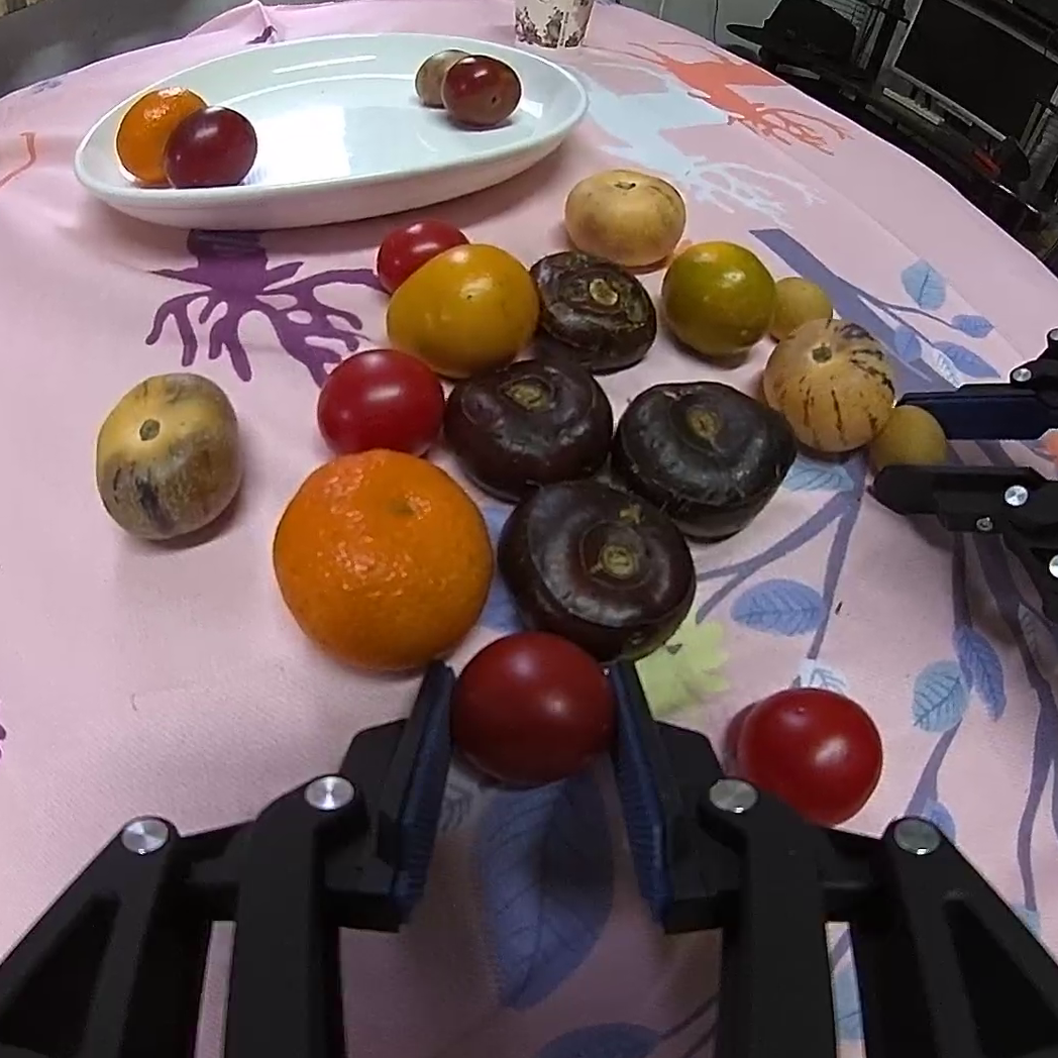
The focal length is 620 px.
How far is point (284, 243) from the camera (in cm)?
20.3
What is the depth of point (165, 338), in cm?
17.2
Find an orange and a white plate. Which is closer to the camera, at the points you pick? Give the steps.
Orange: pixel (385, 559), depth ≈ 10.9 cm
White plate: pixel (351, 145), depth ≈ 25.2 cm
Depths: 10.9 < 25.2
Answer: orange
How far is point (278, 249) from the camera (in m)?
0.201
